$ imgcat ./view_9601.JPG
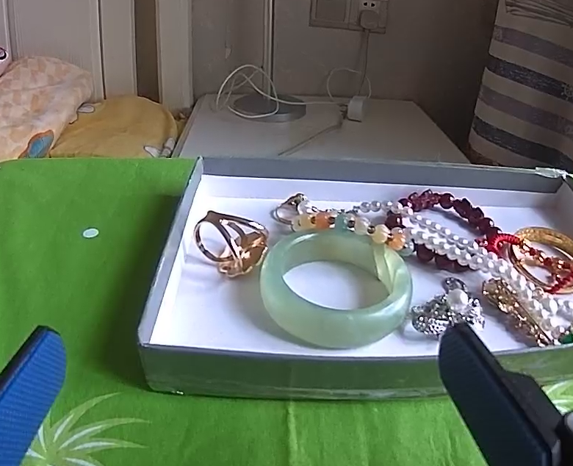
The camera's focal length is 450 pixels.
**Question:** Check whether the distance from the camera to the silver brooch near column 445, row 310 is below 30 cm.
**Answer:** yes

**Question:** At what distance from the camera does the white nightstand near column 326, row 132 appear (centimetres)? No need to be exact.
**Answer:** 81

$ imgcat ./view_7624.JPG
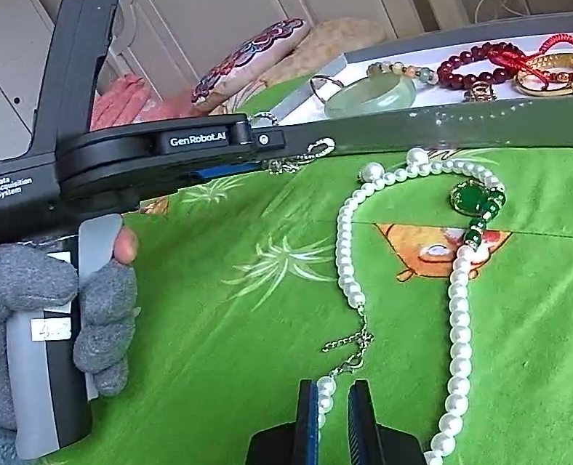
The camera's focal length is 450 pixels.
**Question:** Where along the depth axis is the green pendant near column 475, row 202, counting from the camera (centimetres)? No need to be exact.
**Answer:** 21

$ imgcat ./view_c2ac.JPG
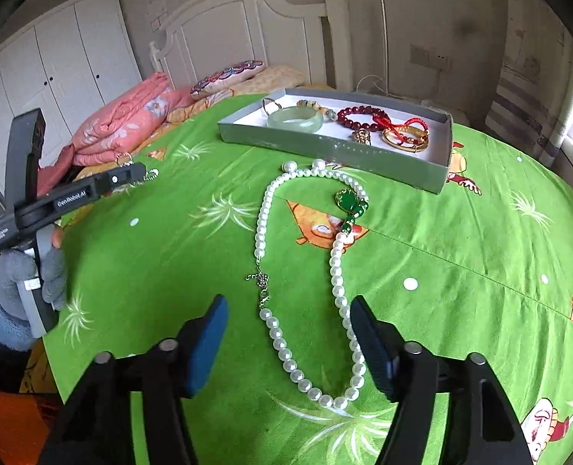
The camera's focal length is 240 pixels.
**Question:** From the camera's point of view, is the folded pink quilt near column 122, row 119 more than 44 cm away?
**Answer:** yes

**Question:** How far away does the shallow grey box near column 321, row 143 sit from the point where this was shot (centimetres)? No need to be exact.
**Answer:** 23

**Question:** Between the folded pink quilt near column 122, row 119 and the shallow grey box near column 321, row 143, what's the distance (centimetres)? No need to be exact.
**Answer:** 106

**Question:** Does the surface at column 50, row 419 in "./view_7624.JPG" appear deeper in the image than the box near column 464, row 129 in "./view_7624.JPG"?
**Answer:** no

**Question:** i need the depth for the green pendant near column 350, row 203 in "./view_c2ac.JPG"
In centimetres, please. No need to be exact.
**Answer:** 19

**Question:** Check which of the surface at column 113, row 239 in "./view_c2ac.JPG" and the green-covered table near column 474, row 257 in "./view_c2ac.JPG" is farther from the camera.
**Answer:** surface at column 113, row 239 in "./view_c2ac.JPG"

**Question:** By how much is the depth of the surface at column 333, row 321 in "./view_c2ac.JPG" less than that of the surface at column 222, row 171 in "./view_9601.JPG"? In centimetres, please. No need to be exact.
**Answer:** 17

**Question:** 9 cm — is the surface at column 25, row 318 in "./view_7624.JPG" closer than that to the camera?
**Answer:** no

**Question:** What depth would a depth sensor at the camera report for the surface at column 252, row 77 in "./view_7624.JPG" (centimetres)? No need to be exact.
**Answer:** 104

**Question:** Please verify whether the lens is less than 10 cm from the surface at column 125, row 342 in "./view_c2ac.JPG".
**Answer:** no

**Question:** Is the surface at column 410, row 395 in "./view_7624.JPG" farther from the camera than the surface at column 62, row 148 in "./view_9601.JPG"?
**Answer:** no

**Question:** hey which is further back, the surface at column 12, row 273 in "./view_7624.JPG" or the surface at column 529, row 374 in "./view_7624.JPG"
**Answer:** surface at column 12, row 273 in "./view_7624.JPG"

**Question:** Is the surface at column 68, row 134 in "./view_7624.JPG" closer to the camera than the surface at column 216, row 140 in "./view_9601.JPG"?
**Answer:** yes

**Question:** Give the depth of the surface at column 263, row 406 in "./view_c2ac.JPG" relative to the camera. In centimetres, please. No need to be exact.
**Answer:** 10

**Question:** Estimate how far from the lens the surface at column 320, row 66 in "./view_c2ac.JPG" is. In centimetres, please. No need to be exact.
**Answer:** 89

